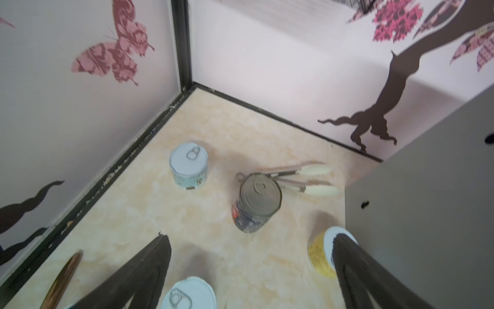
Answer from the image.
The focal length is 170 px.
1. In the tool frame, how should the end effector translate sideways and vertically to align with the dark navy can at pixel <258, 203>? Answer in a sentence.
The sideways and vertical offset from the gripper's axis to the dark navy can at pixel <258, 203> is 16 mm right and 116 mm down.
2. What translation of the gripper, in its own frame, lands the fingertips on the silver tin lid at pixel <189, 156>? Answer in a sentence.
The fingertips will meet the silver tin lid at pixel <189, 156> after a gripper-frame move of 119 mm left, 86 mm down and 247 mm forward.
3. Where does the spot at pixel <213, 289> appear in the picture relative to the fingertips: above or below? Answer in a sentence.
In the picture, the spot at pixel <213, 289> is below the fingertips.
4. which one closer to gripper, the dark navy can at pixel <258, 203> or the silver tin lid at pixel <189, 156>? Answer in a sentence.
Considering the dark navy can at pixel <258, 203> and the silver tin lid at pixel <189, 156>, the one nearest the gripper tips turns out to be the dark navy can.
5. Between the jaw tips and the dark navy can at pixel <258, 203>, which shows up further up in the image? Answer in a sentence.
In the image, the dark navy can at pixel <258, 203> appears further up.
